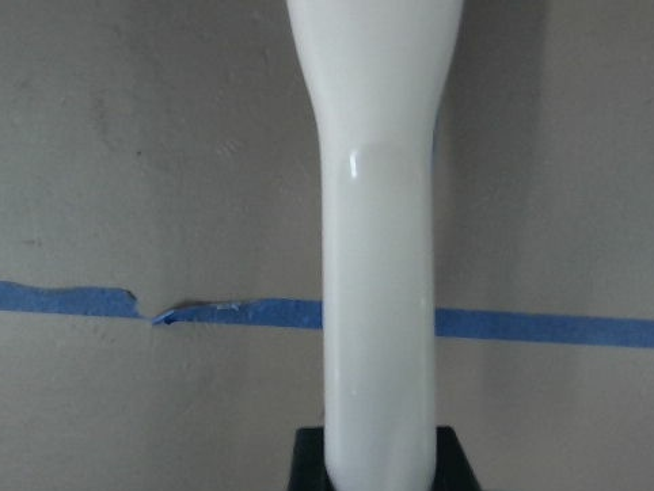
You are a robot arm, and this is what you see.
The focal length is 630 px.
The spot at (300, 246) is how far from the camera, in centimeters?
The range from the camera to the spot at (300, 246) is 19.4cm.

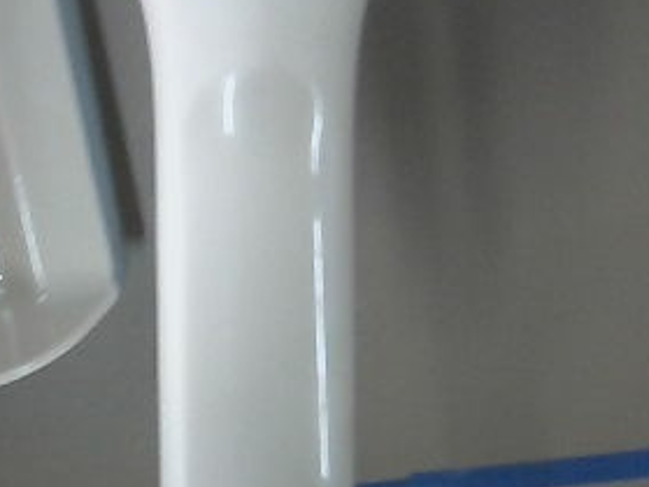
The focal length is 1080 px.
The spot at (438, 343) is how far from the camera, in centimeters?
The range from the camera to the spot at (438, 343) is 30.2cm.

